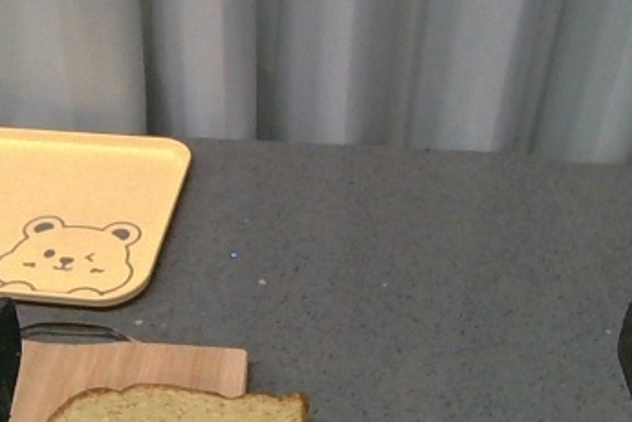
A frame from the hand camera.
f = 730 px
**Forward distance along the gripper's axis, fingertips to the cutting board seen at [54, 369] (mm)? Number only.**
245

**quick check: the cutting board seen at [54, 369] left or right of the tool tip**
left

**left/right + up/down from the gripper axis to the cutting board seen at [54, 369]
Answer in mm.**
126 to the left, then 269 down

